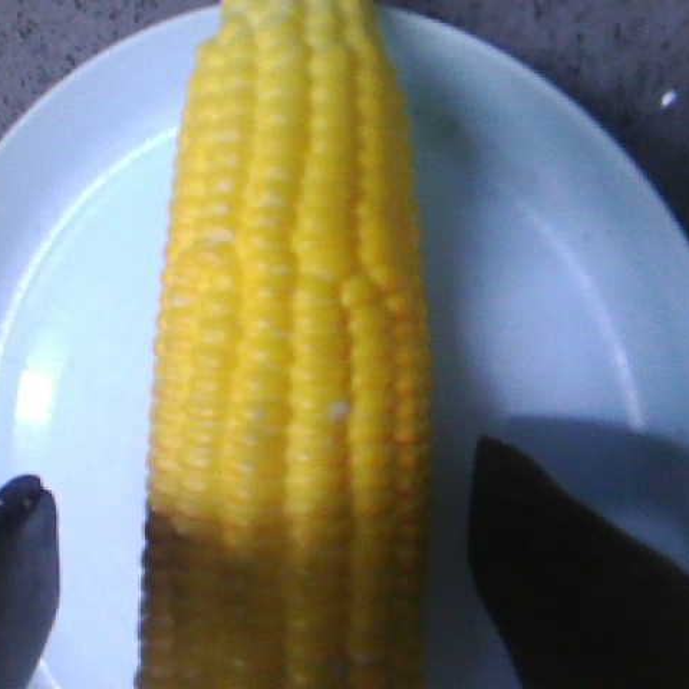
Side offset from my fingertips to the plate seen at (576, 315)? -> Close to 0.051 metres right.
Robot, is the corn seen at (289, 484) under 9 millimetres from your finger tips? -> no
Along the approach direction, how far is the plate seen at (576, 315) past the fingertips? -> The plate seen at (576, 315) is 0.015 metres ahead.
